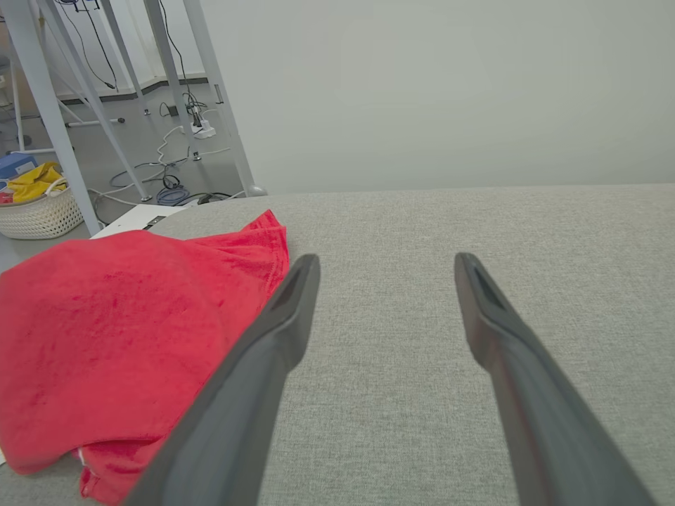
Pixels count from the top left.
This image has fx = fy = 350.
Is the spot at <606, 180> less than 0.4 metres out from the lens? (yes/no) no
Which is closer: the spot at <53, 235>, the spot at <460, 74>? spot at <460, 74>
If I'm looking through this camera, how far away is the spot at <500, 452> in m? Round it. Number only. 0.19
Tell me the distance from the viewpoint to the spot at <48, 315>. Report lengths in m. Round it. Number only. 0.23
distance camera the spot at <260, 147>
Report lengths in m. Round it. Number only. 0.71
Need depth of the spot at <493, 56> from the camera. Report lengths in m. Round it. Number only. 0.52
